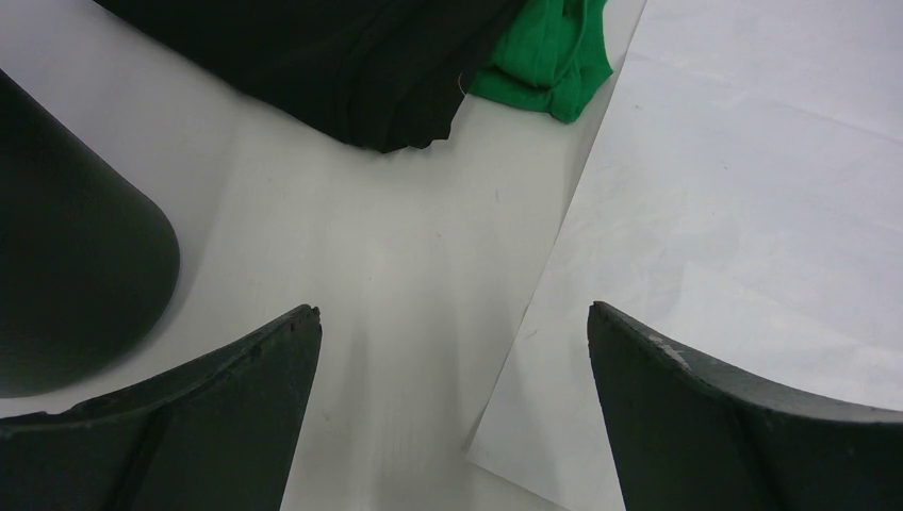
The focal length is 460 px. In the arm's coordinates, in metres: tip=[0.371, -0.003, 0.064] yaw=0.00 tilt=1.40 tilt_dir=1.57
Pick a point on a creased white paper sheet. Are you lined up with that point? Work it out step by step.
Creased white paper sheet: pixel (732, 233)
Where the gripper would land if lowered vertically: (452, 361)
Error right in the picture ≈ 0.138 m
Error up in the picture ≈ 0.064 m
Picture right, in the arm's axes = (cos(yaw), sin(yaw)) = (cos(0.00), sin(0.00)) = (1.000, 0.000)
Picture up, in the arm's axes = (-sin(yaw), cos(yaw)) = (0.000, 1.000)
Move = error right × picture right + error up × picture up = 0.138 × (1.000, 0.000) + 0.064 × (0.000, 1.000) = (0.138, 0.064) m
New position = tip + move = (0.371, -0.003) + (0.138, 0.064) = (0.509, 0.061) m
Distance to move = √(0.138² + 0.064²) = 0.152 m
Lined up (within 0.02 m)? 0.152 ≥ 0.02, so no
